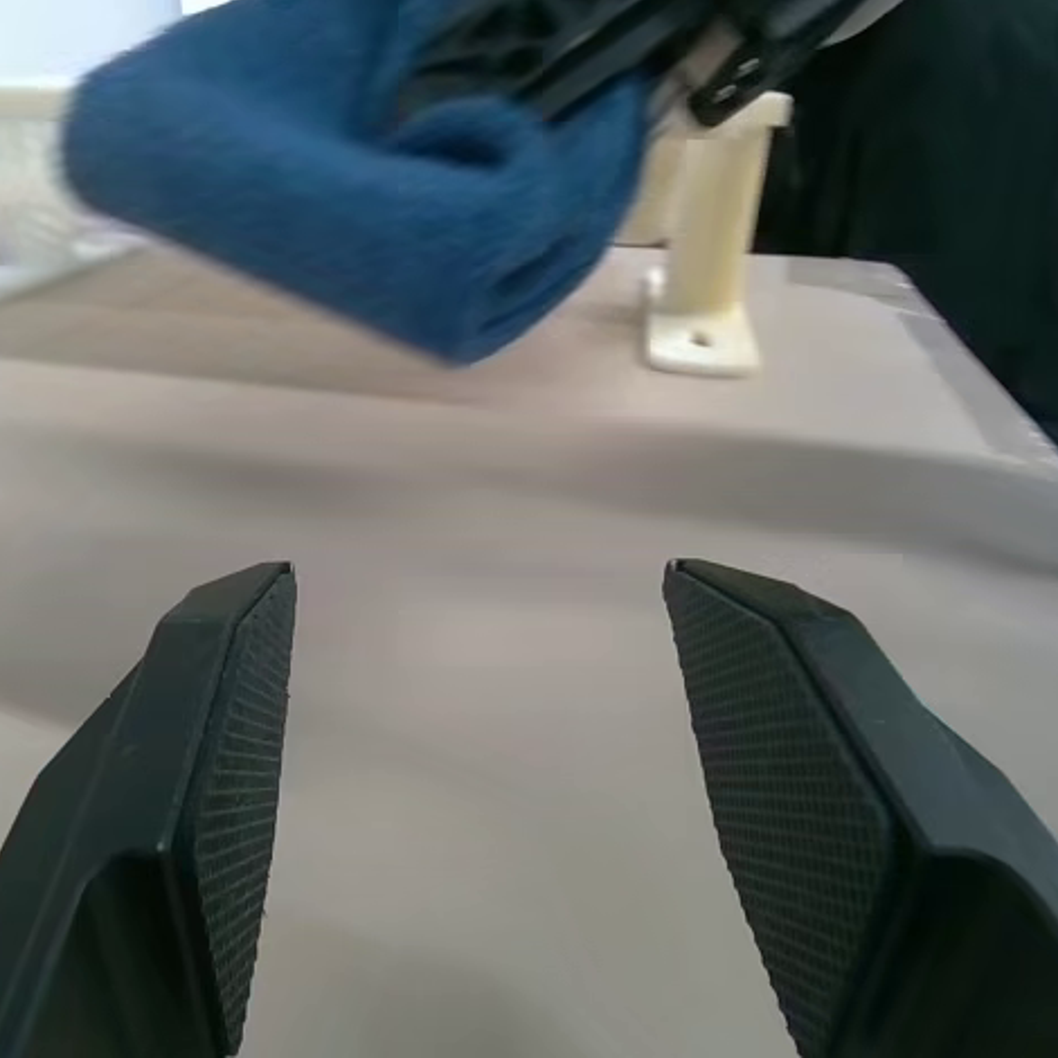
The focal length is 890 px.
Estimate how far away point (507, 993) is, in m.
0.11
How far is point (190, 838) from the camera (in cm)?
6.1
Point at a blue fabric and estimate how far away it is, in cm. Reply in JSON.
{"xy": [235, 136], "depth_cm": 13.5}
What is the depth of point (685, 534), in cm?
23.0
